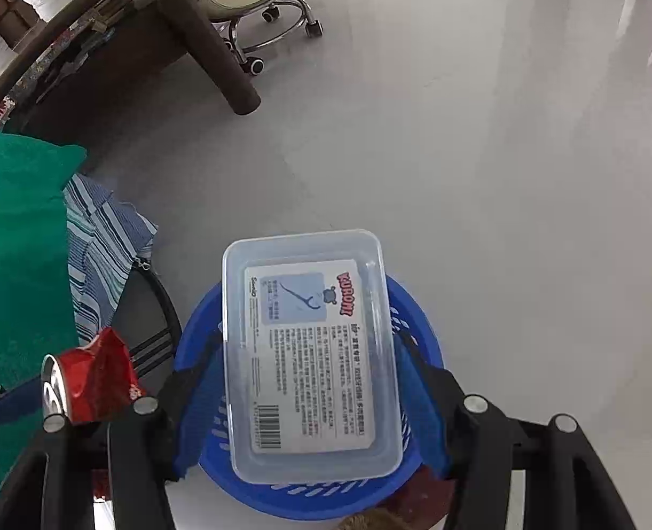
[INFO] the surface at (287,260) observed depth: 11.7 centimeters
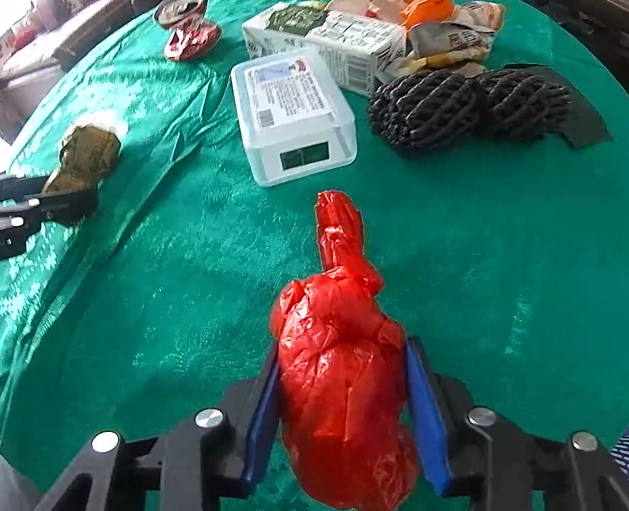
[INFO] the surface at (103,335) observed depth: 16.4 centimeters
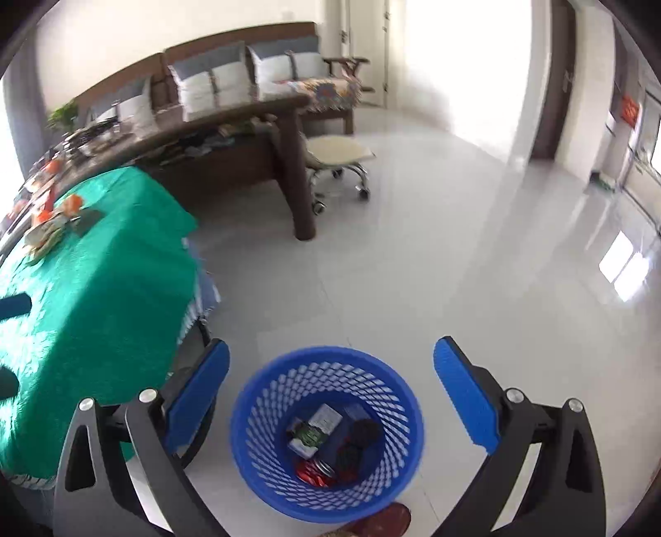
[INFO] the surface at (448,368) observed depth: 9.4 centimeters
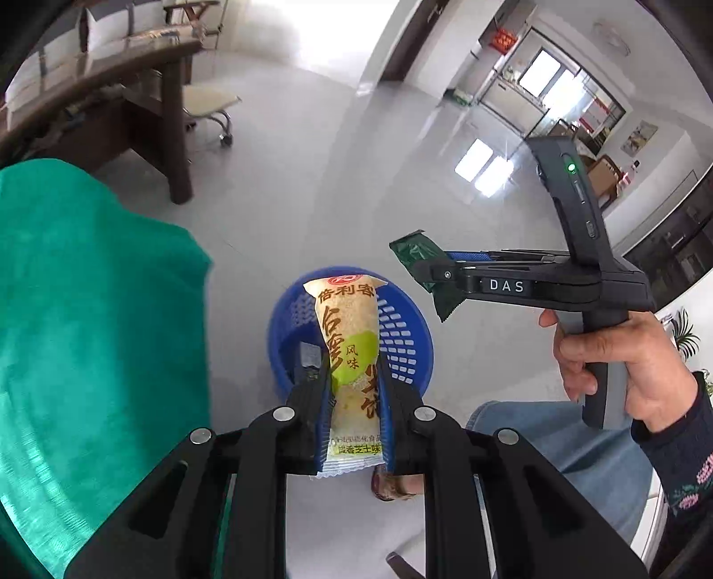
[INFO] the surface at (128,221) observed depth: 14.4 centimeters
